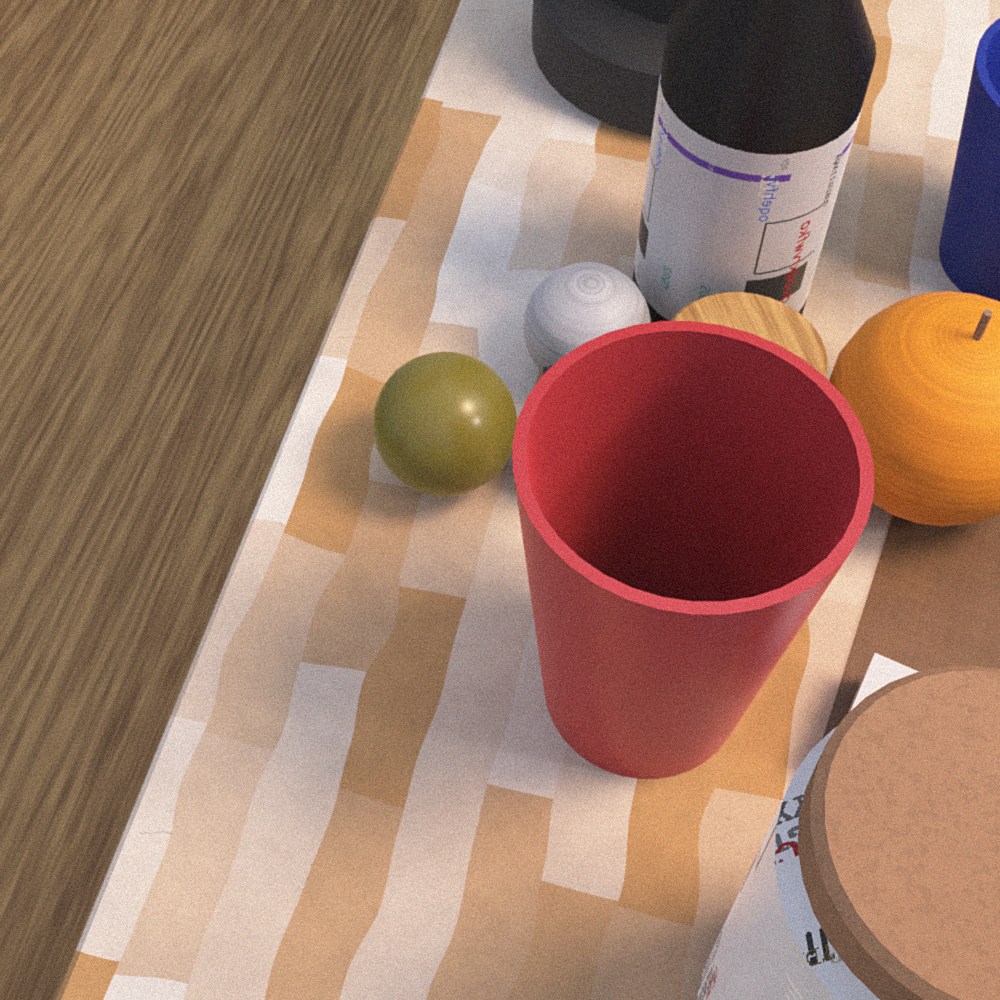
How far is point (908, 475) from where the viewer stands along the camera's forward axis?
39.4cm

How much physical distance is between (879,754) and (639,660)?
7.7 cm

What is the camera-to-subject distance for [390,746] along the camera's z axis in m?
0.388

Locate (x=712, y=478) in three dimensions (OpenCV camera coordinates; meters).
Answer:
(0.054, -0.005, 0.364)

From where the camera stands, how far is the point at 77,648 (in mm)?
1207

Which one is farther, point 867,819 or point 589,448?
point 589,448

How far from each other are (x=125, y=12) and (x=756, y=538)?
152.3 centimetres

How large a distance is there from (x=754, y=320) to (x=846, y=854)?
8.57 inches

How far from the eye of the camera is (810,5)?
0.365 metres

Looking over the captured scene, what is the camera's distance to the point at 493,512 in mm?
432

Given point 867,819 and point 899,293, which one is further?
point 899,293

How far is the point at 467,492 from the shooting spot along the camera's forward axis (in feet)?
1.388

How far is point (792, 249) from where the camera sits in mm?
424

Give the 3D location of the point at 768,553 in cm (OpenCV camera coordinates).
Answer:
(6.8, 1.4, 36.3)

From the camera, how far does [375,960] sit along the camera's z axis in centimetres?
35.6

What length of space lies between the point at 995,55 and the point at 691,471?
0.188 m

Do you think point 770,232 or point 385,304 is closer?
point 770,232
